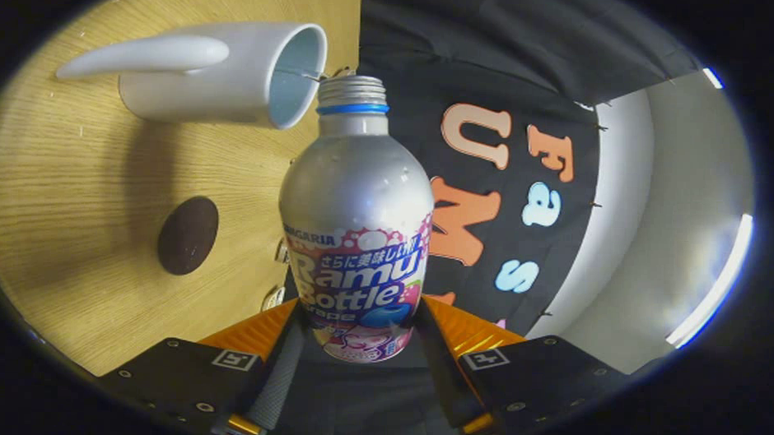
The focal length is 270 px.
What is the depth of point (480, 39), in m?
0.569
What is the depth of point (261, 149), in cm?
33.4
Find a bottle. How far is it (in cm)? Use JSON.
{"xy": [356, 201], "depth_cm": 8.4}
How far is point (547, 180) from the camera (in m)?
0.740
